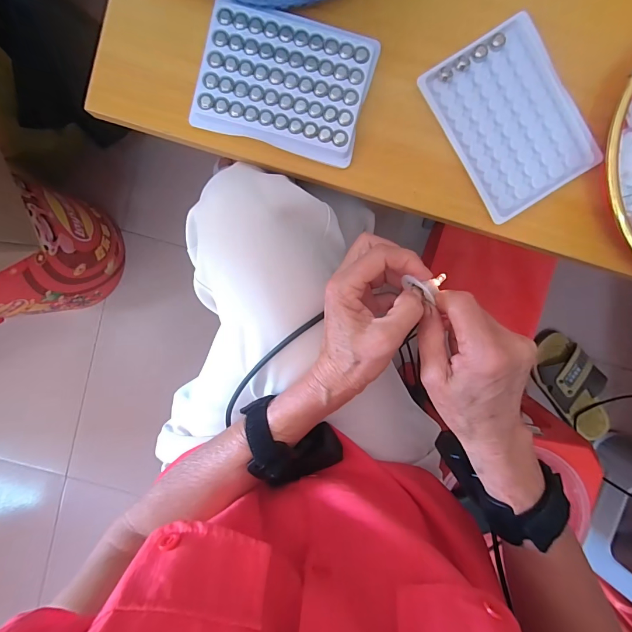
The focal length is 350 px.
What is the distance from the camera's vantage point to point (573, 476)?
0.54 metres

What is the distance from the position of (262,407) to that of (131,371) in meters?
0.75

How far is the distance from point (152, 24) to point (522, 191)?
12.55 inches

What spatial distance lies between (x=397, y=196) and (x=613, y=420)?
0.91m

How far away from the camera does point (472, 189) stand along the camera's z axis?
27.5 centimetres

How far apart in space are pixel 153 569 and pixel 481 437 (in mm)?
216

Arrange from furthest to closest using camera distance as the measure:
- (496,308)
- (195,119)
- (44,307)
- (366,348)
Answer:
(496,308)
(44,307)
(195,119)
(366,348)

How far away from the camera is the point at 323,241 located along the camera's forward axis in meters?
0.29

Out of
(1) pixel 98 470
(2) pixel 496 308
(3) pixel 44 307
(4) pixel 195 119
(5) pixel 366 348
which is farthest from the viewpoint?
(1) pixel 98 470

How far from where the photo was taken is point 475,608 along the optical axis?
0.20 metres

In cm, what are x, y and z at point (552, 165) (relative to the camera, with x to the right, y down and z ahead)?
(18.8, -11.9, 27.4)

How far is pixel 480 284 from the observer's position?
0.69 meters

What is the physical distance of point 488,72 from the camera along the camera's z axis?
0.867ft

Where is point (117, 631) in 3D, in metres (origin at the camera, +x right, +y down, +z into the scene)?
(-0.088, 0.139, 0.154)

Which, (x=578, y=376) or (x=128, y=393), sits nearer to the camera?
(x=578, y=376)

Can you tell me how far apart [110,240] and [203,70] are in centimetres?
57.8

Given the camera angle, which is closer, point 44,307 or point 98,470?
point 44,307

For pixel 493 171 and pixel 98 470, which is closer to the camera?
pixel 493 171

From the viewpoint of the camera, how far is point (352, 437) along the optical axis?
323 mm

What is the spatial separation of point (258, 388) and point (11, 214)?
0.36 meters

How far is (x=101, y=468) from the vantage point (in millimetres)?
863

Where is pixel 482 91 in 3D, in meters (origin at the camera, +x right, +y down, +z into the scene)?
(0.130, -0.175, 0.267)

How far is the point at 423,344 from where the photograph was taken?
24.8cm
